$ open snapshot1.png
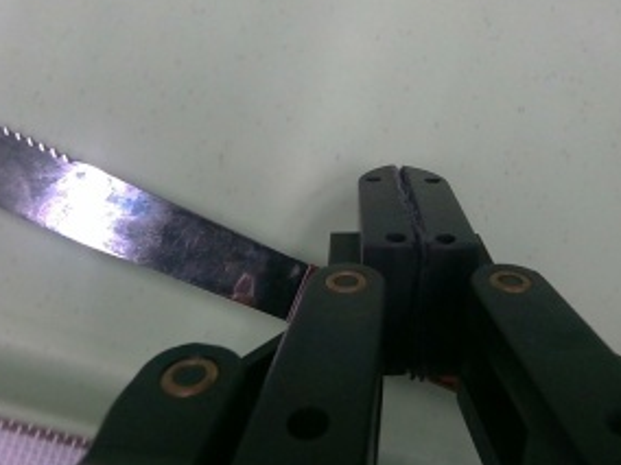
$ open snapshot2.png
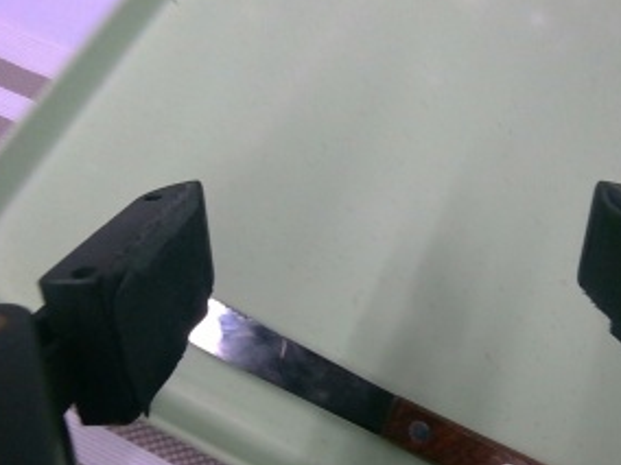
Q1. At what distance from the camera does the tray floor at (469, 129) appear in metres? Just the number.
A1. 0.181

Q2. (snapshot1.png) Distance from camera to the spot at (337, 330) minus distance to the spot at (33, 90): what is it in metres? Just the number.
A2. -0.044

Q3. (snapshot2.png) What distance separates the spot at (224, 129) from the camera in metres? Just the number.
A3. 0.190

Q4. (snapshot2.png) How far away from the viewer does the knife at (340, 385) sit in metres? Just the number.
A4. 0.153

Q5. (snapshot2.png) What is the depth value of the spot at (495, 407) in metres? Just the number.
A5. 0.146

